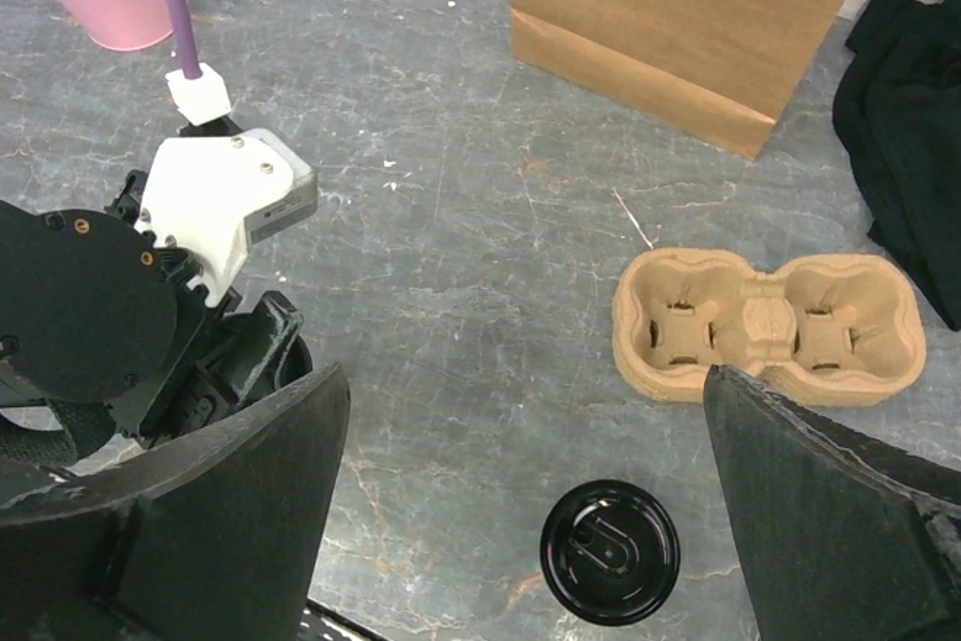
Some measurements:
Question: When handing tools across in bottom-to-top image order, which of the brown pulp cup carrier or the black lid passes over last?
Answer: The brown pulp cup carrier.

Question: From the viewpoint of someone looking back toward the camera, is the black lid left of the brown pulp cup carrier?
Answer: No.

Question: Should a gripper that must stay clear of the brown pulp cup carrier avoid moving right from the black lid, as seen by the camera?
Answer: Yes.

